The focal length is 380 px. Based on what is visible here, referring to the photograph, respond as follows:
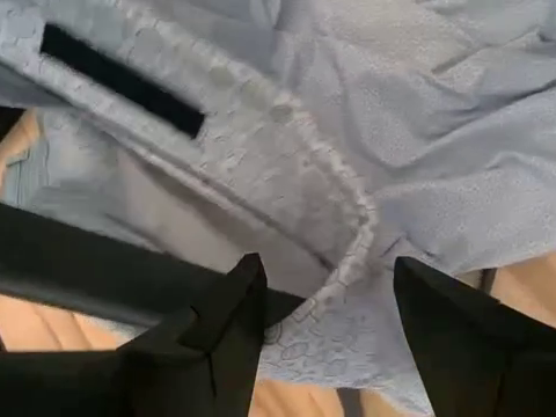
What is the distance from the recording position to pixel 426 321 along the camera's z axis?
0.084 metres

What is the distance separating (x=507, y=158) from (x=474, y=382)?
12.89 inches

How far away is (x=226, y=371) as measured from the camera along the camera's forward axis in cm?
6.5

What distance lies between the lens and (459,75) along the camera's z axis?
0.346 meters

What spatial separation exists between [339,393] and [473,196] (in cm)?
23.5

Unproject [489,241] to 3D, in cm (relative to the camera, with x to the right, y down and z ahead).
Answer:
(19.5, 3.0, 33.3)

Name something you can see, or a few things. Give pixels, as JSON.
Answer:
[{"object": "dark hanger", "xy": [48, 272]}]

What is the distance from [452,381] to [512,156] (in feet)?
1.062

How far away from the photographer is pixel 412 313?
91 mm

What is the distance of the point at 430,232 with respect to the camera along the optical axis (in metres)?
0.353

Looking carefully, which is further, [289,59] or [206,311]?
[289,59]

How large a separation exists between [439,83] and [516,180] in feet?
0.379

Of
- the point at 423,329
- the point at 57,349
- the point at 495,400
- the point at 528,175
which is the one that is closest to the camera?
the point at 495,400

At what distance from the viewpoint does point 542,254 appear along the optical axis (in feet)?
1.038

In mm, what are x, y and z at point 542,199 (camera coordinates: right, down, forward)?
(236, -8, 319)

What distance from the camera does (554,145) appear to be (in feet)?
1.042

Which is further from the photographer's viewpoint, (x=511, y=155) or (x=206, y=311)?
(x=511, y=155)

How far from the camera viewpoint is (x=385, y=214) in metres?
0.372
